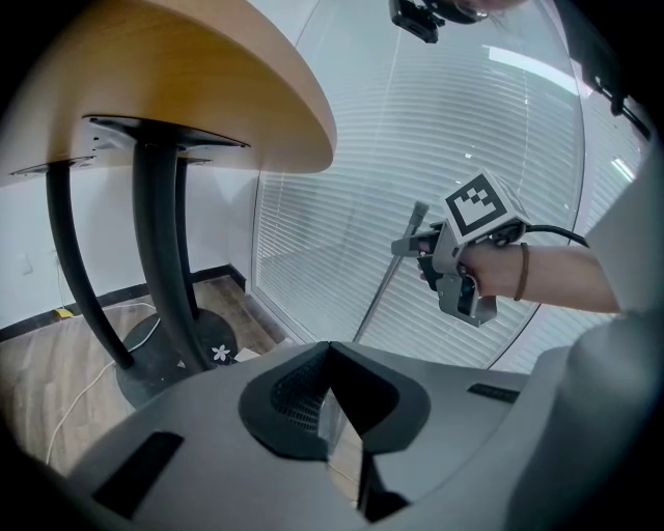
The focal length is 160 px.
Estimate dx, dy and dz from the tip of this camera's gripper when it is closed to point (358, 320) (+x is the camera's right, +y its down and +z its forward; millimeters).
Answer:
(82, 130, 384)

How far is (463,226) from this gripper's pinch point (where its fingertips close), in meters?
0.16

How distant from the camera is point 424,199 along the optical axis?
31.5 cm

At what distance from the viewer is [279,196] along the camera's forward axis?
1.956 feet

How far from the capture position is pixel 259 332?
2.306 ft

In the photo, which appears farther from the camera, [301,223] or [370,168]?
[301,223]

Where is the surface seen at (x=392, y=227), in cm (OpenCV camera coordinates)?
(15.6, -9.6, 37.5)

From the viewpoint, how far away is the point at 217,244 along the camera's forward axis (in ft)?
2.82

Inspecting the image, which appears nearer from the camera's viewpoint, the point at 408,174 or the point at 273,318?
the point at 408,174

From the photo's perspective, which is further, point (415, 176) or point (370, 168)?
point (370, 168)

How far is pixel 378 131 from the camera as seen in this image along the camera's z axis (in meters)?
0.33

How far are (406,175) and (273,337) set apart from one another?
0.82 meters

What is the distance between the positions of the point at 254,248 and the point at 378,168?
0.69 metres

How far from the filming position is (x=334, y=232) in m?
0.48

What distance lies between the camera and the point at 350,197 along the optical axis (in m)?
0.42

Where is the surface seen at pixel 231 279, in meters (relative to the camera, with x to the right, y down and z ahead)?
(-0.692, 0.098, 0.981)

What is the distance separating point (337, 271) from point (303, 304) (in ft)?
0.80

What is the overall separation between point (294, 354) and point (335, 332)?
20.69 inches

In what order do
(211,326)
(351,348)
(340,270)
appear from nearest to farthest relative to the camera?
(351,348)
(340,270)
(211,326)

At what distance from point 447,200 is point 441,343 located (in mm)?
387

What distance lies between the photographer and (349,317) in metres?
0.52

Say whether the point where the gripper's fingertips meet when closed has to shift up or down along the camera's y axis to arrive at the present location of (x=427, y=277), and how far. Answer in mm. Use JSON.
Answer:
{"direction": "up", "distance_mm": 34}

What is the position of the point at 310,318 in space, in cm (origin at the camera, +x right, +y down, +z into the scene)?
(-8.7, 22.7, 63.8)

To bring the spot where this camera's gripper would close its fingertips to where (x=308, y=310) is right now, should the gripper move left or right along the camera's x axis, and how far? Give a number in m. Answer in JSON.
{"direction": "left", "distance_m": 0.102}

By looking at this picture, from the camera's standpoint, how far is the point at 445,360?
1.119 feet

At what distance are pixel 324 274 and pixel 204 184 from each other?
2.648ft

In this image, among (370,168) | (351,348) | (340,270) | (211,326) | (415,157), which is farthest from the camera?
(211,326)
